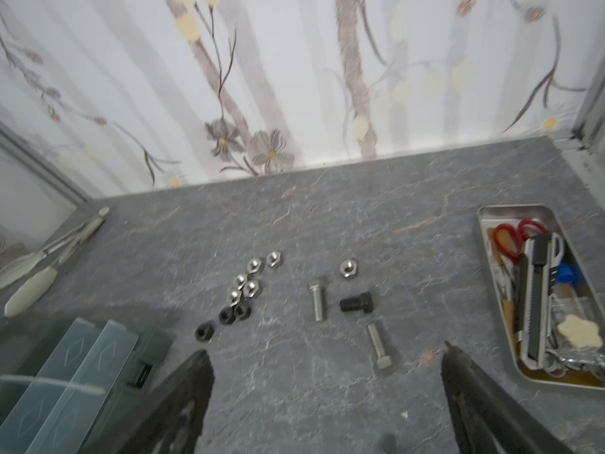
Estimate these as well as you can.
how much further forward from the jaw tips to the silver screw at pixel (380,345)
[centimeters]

13.7

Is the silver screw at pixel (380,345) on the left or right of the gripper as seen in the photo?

right

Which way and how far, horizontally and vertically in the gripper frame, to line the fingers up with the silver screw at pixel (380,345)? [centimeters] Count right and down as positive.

6.4, 16.5

